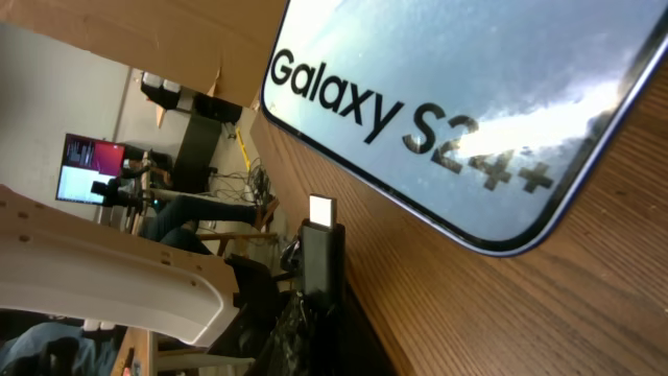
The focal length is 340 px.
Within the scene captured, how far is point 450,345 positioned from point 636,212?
6.77 inches

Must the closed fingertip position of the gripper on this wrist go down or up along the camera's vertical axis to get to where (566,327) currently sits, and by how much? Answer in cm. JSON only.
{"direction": "down", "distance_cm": 6.1}

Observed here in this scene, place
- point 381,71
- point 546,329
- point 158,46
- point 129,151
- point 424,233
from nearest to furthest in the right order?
point 381,71 → point 546,329 → point 424,233 → point 158,46 → point 129,151

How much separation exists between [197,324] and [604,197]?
0.314m

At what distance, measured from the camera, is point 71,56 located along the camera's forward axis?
3.173 m

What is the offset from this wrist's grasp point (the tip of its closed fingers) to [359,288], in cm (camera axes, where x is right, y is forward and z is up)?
(3.4, 30.7, -8.6)

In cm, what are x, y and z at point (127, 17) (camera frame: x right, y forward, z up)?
(-38.1, 62.7, 31.7)

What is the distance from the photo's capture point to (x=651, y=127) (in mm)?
210

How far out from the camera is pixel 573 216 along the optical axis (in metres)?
0.236

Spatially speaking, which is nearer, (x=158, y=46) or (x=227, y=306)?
(x=227, y=306)

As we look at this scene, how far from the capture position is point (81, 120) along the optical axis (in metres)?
3.278

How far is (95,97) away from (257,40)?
338.2 centimetres

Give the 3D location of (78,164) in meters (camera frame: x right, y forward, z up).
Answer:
(-2.080, 2.763, 0.182)

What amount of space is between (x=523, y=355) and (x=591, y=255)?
3.43 inches

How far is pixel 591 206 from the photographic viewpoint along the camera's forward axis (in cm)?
22.9

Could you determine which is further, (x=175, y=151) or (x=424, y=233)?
(x=175, y=151)

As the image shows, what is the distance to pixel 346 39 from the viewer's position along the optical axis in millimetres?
66

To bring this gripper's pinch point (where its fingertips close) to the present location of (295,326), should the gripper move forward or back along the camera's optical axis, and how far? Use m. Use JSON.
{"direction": "back", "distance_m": 0.023}

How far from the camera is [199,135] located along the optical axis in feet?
11.559

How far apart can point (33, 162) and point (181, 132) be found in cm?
134.2

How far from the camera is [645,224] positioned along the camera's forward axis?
8.05 inches

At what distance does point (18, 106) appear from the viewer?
3.090m

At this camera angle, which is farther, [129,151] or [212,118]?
[212,118]

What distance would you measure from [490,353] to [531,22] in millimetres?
285

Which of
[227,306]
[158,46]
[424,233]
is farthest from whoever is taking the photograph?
[158,46]

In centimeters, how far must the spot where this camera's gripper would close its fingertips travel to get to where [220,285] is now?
21.1

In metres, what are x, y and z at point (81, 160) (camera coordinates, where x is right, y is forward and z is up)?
(-2.061, 2.772, 0.217)
